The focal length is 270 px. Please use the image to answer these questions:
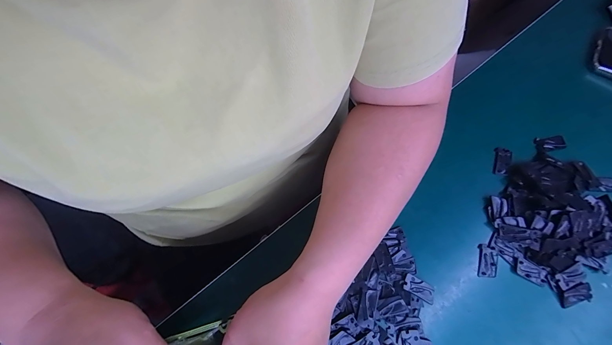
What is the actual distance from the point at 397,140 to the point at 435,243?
129mm

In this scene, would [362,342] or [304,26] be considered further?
[362,342]

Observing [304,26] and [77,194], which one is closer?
[304,26]

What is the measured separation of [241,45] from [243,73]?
1.7 centimetres

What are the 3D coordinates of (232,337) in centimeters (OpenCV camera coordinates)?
(-5.6, 12.6, 20.4)

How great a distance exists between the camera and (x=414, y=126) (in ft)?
0.785

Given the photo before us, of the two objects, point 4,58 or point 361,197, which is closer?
point 4,58

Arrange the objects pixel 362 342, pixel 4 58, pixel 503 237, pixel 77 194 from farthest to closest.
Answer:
pixel 503 237
pixel 362 342
pixel 77 194
pixel 4 58

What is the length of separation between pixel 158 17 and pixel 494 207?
13.62 inches

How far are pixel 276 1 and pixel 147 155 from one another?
5.29 inches

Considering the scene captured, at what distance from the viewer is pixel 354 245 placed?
0.705ft

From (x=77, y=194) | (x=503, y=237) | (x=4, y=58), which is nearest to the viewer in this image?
(x=4, y=58)

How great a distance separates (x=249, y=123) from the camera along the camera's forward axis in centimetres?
19.6

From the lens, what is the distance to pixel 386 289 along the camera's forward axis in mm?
269

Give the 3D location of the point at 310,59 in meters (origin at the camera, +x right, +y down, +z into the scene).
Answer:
(0.003, -0.076, 0.180)

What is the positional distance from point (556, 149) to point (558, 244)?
0.391 feet

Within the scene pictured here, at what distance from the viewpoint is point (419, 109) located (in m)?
0.244

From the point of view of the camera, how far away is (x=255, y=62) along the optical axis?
0.572 feet

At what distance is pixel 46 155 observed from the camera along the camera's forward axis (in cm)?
16.5

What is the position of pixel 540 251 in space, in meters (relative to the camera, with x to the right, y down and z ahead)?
(0.237, 0.080, 0.270)

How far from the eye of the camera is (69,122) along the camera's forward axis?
0.165m

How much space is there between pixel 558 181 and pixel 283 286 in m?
0.319

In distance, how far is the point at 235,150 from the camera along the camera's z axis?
0.207 metres
